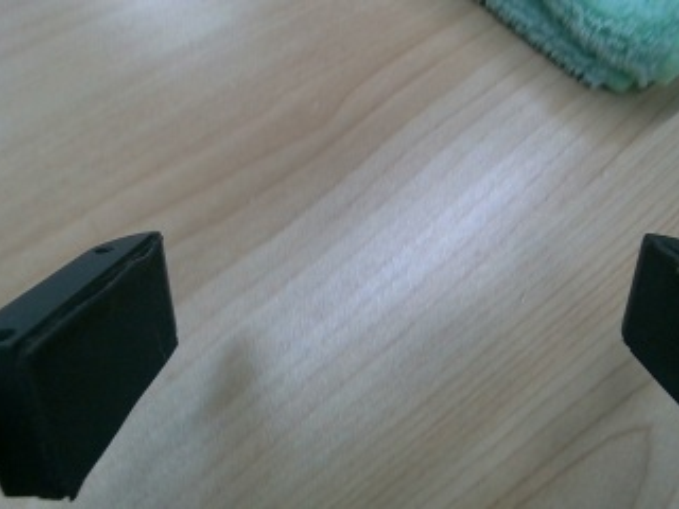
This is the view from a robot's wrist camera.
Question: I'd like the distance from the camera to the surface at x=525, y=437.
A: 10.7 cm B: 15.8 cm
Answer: A: 10.7 cm

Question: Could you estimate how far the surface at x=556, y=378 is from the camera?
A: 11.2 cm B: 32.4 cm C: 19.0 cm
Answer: A: 11.2 cm

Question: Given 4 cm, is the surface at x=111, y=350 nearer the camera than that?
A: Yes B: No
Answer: B: No

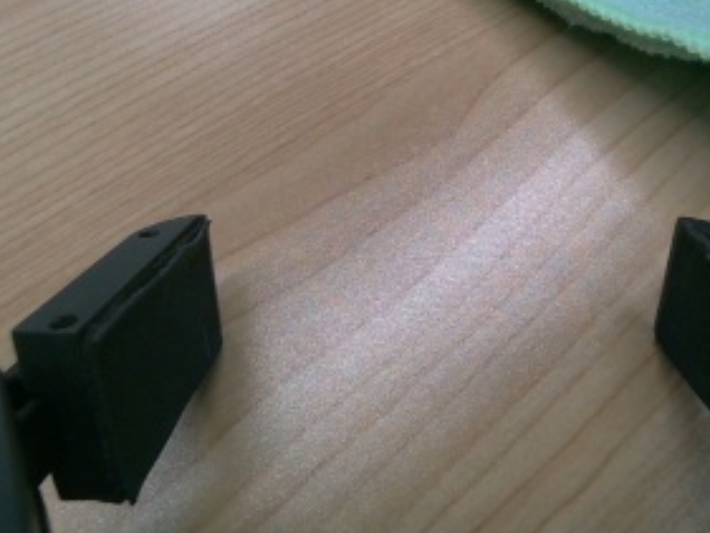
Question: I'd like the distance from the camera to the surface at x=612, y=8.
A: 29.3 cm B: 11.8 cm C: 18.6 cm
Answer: B: 11.8 cm

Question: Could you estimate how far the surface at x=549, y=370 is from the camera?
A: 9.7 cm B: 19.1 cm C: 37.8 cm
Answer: A: 9.7 cm

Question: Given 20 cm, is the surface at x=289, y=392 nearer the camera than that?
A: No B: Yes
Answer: B: Yes

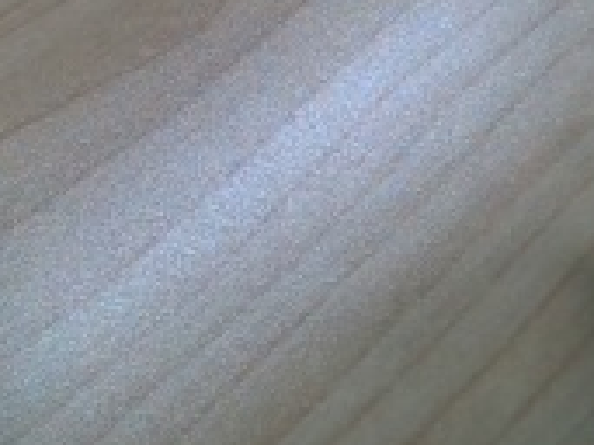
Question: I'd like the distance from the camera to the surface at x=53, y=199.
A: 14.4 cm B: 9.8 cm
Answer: B: 9.8 cm

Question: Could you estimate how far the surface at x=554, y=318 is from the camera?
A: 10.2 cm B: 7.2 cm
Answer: A: 10.2 cm

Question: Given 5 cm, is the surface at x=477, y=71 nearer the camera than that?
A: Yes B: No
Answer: B: No

